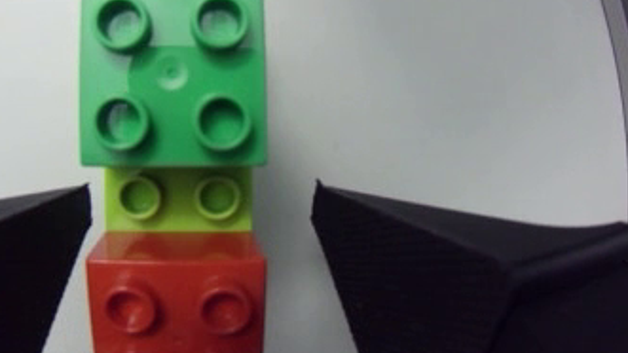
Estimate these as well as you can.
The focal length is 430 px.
In this image, the depth of the point at (169, 188) is roughly 8.4 centimetres.
The image puts the point at (469, 130) at a depth of 17.0 centimetres.
Going straight from the point at (418, 14) to the point at (25, 209) covers 14.7 centimetres.
From the point at (274, 310) to the point at (469, 130) it is 10.3 centimetres.
The range from the camera to the point at (236, 238) is 8.5 centimetres.
